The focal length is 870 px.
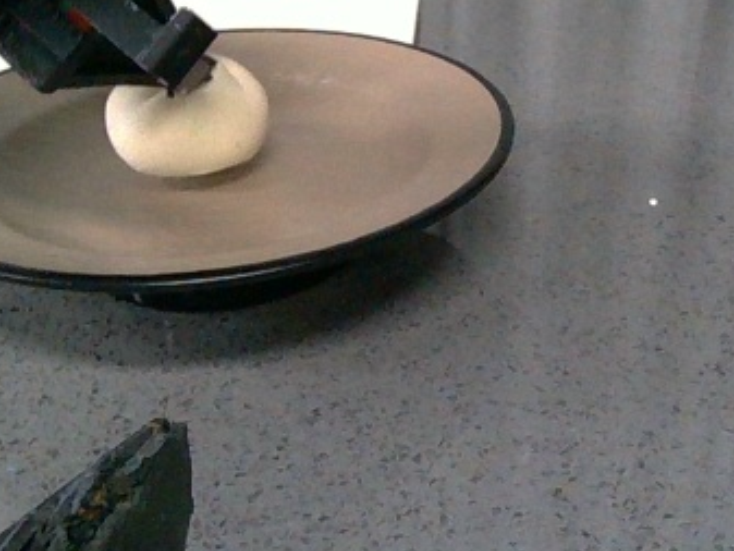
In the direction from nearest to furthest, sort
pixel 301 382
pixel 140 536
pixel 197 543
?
pixel 140 536 < pixel 197 543 < pixel 301 382

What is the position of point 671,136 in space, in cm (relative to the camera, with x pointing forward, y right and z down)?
(42.1, 15.3, -7.0)

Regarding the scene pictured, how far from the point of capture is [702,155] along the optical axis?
40.1 centimetres

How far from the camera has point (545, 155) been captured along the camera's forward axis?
0.41 m

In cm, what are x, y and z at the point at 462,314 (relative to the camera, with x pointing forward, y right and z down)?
(29.8, 3.3, 1.3)

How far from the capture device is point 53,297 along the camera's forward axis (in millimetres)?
317

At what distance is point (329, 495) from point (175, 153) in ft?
0.48

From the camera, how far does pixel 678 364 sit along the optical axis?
26.9cm

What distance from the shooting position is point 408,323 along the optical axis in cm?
29.4

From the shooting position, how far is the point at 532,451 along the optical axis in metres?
0.24

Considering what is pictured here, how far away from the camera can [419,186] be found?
306mm

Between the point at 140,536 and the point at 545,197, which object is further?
the point at 545,197

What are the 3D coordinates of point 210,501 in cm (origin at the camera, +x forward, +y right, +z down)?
(23.1, -4.0, 5.9)

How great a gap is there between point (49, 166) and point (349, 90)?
12.9 centimetres

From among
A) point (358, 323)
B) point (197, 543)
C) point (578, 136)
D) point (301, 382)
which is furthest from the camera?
point (578, 136)

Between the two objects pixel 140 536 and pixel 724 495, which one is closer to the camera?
pixel 140 536

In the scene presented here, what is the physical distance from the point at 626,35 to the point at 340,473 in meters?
0.43

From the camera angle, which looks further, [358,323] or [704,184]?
[704,184]

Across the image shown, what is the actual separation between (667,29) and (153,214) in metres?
0.39

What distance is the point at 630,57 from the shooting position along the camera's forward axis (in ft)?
1.71

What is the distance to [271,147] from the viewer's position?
371 mm

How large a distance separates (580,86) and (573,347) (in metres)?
0.25

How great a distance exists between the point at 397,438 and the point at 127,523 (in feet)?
0.55
